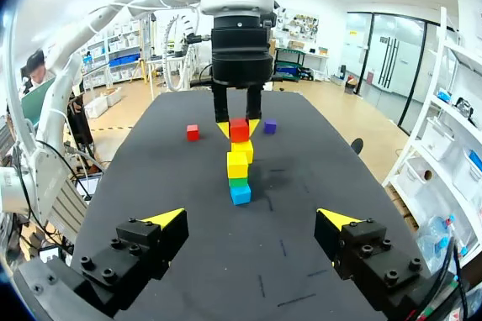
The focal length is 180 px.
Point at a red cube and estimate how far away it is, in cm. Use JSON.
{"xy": [238, 125], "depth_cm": 28.7}
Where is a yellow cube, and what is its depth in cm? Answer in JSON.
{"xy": [236, 160], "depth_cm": 27.0}
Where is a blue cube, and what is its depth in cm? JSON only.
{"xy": [240, 193], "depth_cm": 29.2}
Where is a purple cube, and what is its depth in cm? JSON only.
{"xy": [270, 125], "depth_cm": 49.6}
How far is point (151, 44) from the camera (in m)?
3.144
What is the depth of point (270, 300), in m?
0.176
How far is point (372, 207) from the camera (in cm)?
31.5
